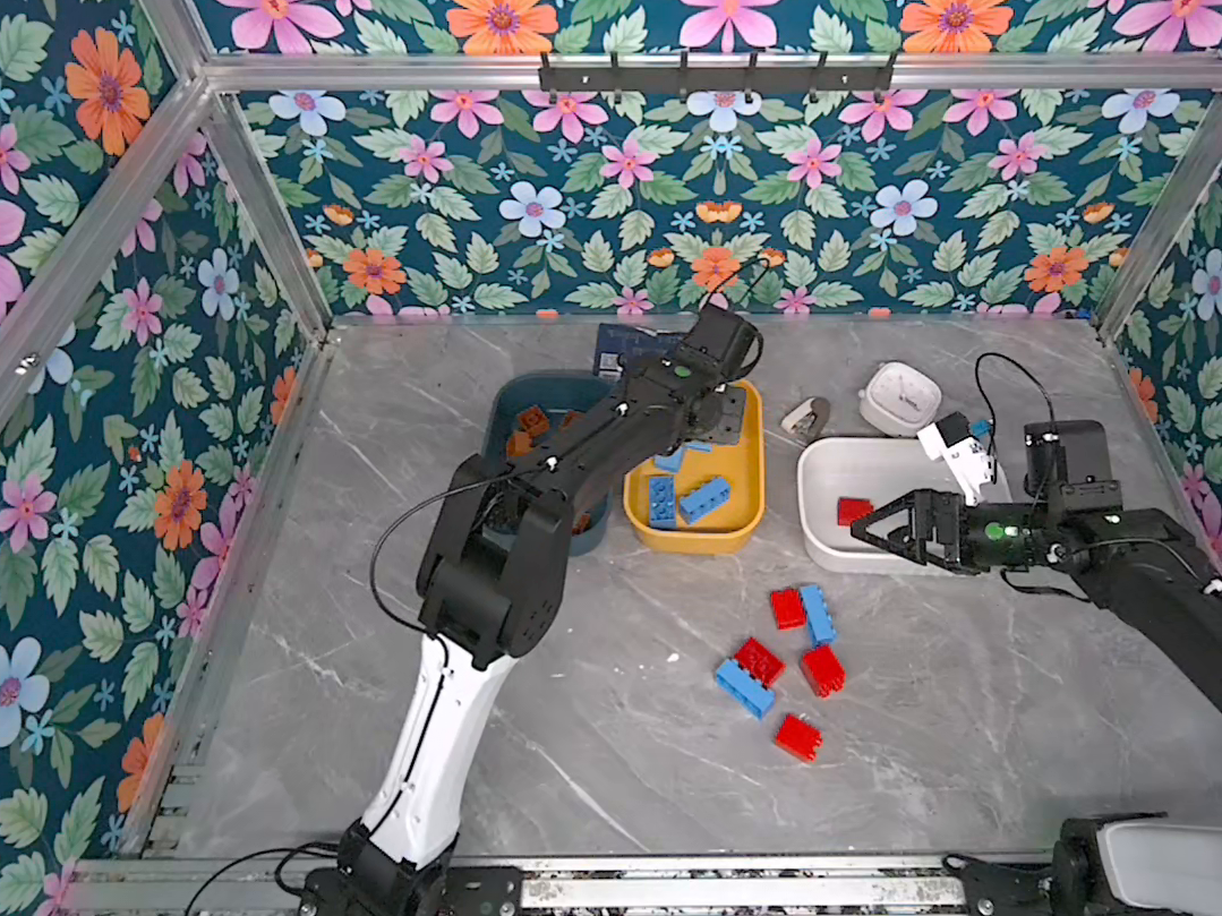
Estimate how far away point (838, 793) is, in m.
0.824
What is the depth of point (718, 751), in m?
0.847
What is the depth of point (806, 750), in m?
0.835
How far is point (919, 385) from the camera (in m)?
1.104
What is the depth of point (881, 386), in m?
1.102
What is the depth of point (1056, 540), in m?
0.651
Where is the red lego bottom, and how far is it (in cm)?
(794, 735), 85.3 cm
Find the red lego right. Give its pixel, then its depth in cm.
(818, 665), 88.1 cm
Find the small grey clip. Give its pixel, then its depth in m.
(806, 419), 1.087 m
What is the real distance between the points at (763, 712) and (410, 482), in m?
0.516
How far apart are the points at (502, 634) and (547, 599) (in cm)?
4.1
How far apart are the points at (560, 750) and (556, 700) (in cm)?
5.2
